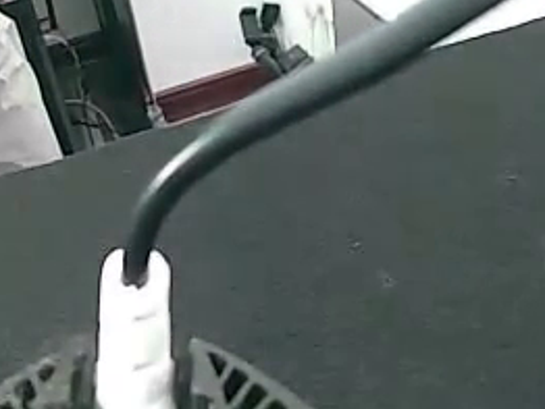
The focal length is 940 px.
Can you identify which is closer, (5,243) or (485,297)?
(485,297)

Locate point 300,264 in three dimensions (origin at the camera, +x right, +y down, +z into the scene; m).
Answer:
(0.011, 0.023, 0.362)

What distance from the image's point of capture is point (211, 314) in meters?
0.348

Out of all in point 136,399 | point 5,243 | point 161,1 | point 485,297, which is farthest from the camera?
point 161,1

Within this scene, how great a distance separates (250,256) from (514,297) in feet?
0.325

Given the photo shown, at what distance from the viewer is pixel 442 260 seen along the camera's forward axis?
1.154 feet

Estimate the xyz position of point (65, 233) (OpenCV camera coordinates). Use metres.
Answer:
(-0.089, 0.013, 0.402)

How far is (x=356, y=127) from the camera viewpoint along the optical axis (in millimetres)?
428

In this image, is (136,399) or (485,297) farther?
(485,297)

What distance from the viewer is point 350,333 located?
1.082 ft

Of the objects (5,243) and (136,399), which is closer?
(136,399)

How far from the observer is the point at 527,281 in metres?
0.337

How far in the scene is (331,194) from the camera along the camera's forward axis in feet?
1.288

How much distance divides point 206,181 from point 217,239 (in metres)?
0.041

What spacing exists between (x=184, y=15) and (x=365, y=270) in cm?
129.0

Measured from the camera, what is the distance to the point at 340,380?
12.40 inches

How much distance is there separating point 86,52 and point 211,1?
22.7cm

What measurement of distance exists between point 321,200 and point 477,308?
0.087 metres

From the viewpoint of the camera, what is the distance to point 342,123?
43.3 centimetres

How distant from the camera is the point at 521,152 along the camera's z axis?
1.291ft

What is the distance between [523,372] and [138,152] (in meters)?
0.211

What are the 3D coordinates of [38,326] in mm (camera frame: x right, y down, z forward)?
(-90, 48, 358)

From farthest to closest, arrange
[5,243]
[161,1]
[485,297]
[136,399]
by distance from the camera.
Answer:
1. [161,1]
2. [5,243]
3. [485,297]
4. [136,399]
